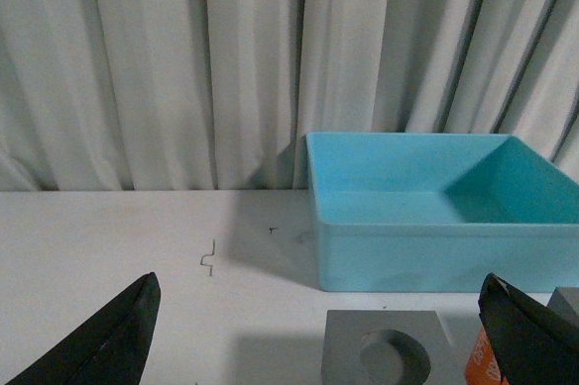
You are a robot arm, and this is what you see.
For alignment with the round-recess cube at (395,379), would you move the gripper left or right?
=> right
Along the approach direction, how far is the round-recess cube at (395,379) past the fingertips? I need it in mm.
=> around 103mm
